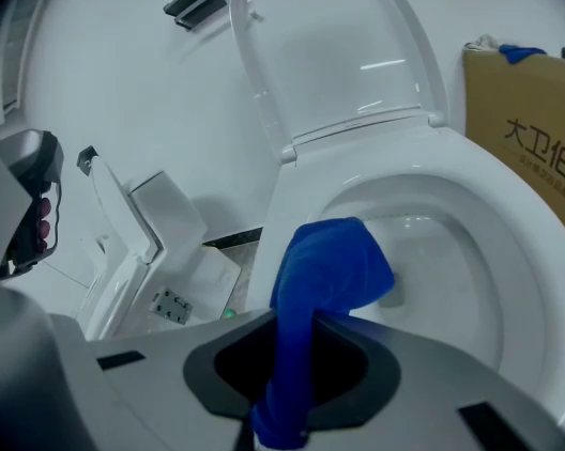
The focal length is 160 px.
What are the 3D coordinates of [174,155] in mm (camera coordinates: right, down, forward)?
(-508, -330, 660)

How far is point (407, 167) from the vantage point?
0.662 feet

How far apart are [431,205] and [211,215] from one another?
3.126 feet

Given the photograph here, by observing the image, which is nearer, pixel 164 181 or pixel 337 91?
pixel 337 91

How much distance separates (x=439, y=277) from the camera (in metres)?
0.225

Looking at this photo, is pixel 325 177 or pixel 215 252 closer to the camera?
pixel 325 177

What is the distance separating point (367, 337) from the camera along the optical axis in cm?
5.9

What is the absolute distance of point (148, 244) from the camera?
475mm

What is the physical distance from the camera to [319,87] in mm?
284

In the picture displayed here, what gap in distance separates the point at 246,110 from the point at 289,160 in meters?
0.342

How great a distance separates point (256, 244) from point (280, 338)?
0.906 metres

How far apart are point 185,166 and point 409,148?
2.766ft

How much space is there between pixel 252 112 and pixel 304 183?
1.446ft

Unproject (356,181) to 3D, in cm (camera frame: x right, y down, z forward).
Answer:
(11.7, -7.1, 23.6)

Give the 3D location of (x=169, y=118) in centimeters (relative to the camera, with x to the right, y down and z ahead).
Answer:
(-48.2, -45.4, 54.2)

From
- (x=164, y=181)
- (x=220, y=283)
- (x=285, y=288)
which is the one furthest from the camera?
(x=220, y=283)

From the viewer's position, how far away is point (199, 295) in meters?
0.656

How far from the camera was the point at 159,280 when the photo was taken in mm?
477

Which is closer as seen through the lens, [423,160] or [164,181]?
[423,160]

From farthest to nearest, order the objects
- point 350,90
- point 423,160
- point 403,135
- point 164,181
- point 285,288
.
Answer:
point 164,181 → point 350,90 → point 403,135 → point 423,160 → point 285,288

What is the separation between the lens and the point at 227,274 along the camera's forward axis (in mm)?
798

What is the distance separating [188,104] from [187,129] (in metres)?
0.107

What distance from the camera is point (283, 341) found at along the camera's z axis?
0.088 metres
